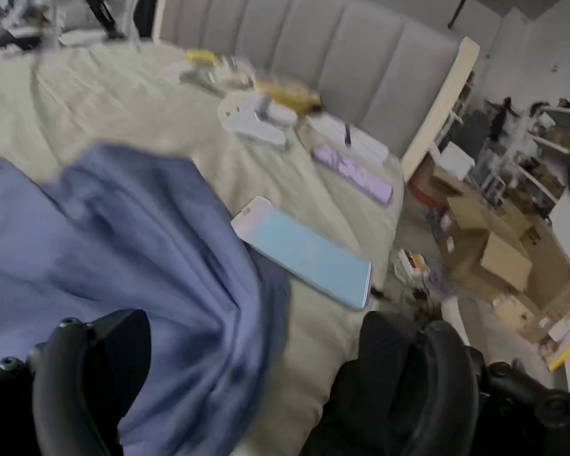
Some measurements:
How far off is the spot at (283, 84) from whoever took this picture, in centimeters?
57.6 cm
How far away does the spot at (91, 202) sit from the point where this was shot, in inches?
6.8 in
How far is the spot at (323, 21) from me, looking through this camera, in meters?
0.531 m
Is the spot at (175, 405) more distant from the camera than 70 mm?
yes
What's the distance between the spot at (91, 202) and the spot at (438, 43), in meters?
0.749 m
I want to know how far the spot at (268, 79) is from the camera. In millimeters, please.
565 mm
